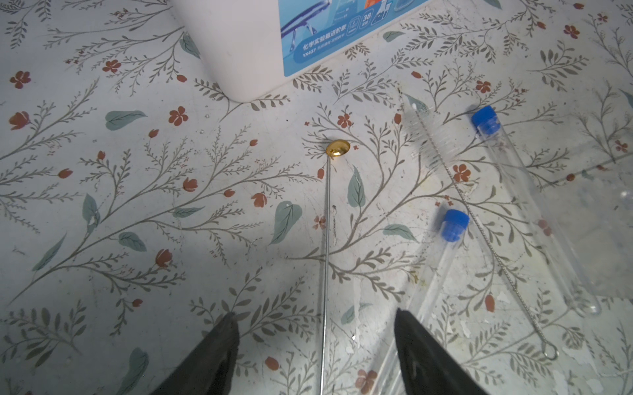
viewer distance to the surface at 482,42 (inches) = 9
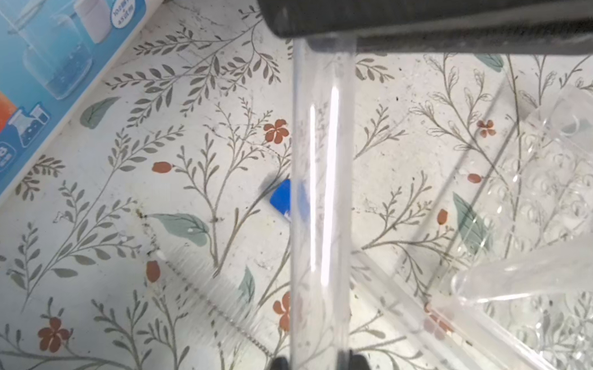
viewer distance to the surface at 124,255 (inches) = 8
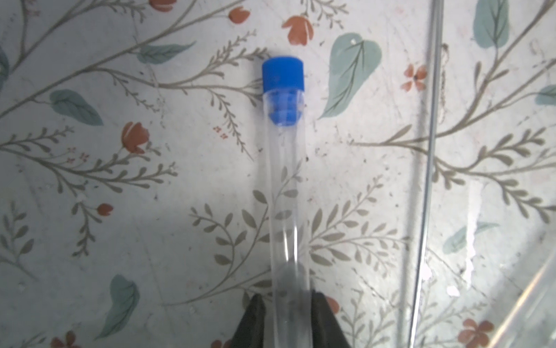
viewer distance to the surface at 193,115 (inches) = 4
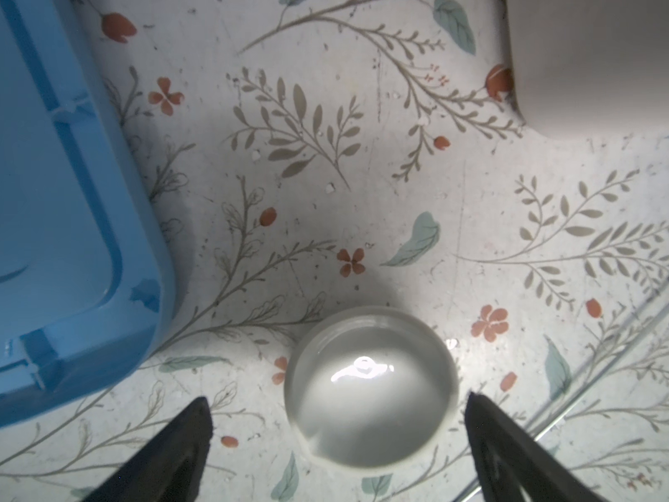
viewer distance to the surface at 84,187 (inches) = 4
